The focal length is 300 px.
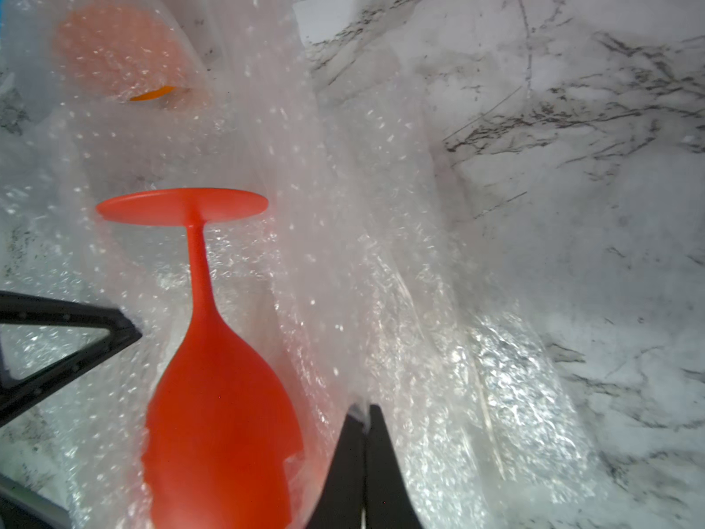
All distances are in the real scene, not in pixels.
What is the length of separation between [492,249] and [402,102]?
0.333 ft

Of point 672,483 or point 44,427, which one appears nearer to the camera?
point 672,483

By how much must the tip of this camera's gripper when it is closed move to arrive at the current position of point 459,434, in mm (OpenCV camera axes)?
(58, 43, 75)

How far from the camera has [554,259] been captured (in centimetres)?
15.3

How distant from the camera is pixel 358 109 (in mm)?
194

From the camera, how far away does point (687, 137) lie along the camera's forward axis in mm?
132

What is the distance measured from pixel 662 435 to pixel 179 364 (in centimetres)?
22.5

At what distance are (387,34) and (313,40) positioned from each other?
54 millimetres

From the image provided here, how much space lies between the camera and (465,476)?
170 mm

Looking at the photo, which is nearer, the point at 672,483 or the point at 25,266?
the point at 672,483

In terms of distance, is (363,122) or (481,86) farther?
(363,122)

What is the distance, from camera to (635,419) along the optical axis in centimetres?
14.2

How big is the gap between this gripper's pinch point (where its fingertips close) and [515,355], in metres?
0.107

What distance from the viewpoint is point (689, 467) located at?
135mm

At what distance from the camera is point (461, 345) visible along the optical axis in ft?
0.560

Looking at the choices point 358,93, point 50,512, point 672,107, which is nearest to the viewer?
point 672,107

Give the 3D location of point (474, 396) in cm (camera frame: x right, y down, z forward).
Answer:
(7.0, 7.0, 16.9)

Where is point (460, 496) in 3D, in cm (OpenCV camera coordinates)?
(6.3, 12.5, 17.2)

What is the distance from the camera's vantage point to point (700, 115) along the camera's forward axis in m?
0.131

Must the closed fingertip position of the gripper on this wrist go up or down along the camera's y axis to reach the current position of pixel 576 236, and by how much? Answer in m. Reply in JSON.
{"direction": "up", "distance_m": 0.062}

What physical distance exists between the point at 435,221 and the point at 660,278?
0.111 metres

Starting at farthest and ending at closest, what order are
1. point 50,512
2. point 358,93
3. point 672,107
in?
point 50,512
point 358,93
point 672,107

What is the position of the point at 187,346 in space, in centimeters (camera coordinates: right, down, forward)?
(-7.0, 3.3, 13.1)

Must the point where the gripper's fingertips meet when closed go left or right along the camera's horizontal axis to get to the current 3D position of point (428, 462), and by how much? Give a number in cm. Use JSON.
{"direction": "right", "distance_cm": 4.1}

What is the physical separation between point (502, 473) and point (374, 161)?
0.186 m

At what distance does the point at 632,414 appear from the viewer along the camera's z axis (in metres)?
0.142

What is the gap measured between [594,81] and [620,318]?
0.375 ft
